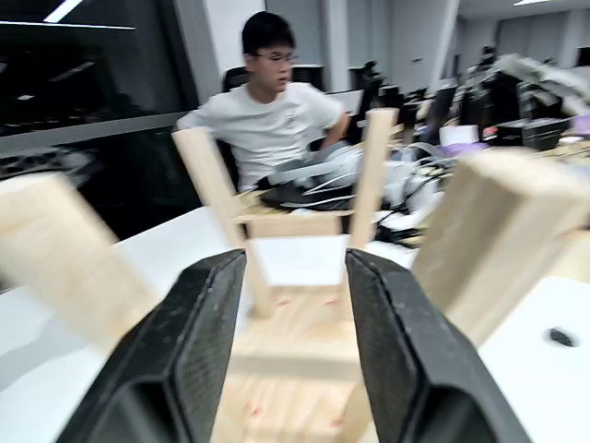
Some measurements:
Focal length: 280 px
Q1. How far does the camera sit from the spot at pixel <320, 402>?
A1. 0.238 m.

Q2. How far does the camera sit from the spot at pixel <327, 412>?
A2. 0.231 m.

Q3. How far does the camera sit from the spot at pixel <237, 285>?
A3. 0.090 m.

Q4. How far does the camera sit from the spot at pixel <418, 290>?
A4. 0.067 m.

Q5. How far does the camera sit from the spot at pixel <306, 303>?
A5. 0.358 m.

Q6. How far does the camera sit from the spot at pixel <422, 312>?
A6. 0.061 m.

